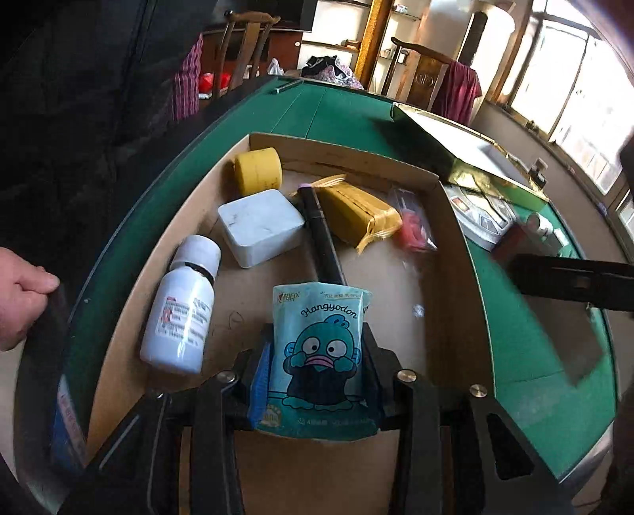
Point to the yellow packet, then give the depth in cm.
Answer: (358, 211), 16.6 cm
